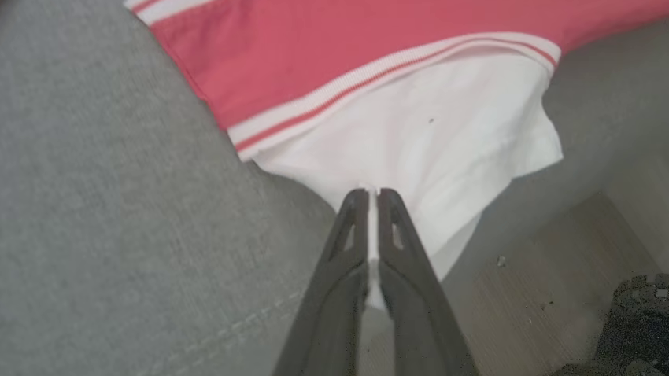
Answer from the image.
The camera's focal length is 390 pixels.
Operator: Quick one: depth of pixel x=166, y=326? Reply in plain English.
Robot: Depth: 6.6 inches.
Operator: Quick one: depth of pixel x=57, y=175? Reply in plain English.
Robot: Depth: 6.6 inches.
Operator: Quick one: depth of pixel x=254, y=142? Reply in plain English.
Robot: Depth: 6.6 inches.
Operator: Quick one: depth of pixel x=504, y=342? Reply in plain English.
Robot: Depth: 21.0 inches.
